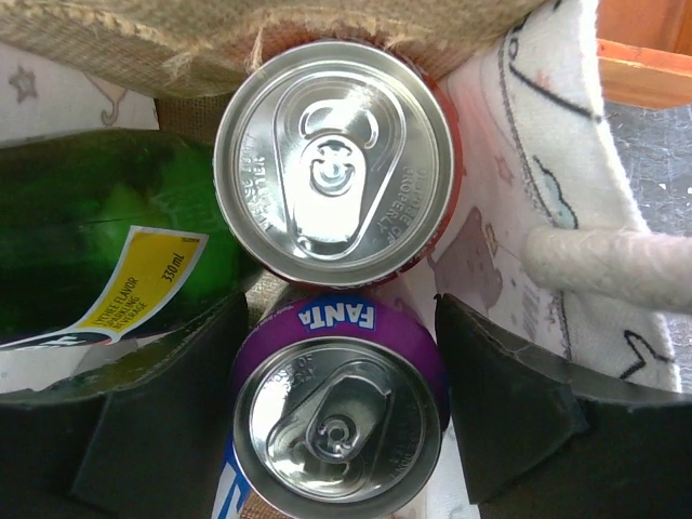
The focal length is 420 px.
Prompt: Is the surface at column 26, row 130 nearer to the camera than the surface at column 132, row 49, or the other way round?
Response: the surface at column 132, row 49

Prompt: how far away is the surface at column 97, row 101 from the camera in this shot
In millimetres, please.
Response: 144 mm

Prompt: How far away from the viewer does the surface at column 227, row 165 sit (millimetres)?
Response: 93 mm

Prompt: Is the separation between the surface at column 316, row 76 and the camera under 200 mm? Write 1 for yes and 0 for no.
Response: 1

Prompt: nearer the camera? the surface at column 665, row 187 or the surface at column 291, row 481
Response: the surface at column 291, row 481

